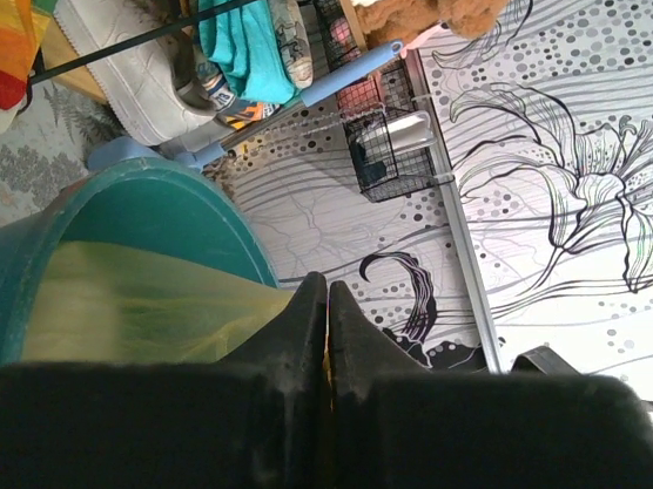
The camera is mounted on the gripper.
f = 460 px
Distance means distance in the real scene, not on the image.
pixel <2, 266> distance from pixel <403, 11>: 0.581 m
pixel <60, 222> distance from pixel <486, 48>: 0.888 m
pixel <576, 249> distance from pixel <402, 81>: 0.446 m
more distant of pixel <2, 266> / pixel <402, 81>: Pixel <402, 81>
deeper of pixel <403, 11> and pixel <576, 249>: Pixel <576, 249>
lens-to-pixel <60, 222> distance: 0.156 m
